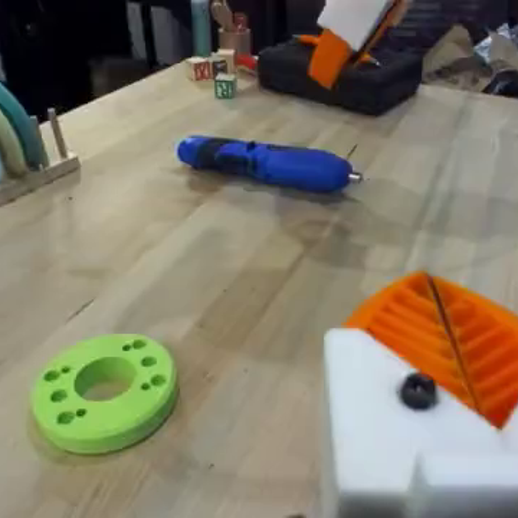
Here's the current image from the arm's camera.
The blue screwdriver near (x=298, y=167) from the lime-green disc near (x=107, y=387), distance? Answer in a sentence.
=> The direct distance between the blue screwdriver near (x=298, y=167) and the lime-green disc near (x=107, y=387) works out to 12.4 inches.
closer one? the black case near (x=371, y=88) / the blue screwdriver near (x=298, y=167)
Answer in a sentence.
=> In this photo, of the black case near (x=371, y=88) and the blue screwdriver near (x=298, y=167), the one closer to the camera is the blue screwdriver.
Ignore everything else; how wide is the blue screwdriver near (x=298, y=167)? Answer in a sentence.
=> To fit around the blue screwdriver near (x=298, y=167), the fingers should spread 1.8 inches.
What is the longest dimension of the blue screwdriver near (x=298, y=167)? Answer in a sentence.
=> A ruler laid along the blue screwdriver near (x=298, y=167) would read about 8.7 inches.
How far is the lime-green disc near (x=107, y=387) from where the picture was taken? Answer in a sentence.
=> From where the picture was taken, the lime-green disc near (x=107, y=387) is about 14.0 inches away.
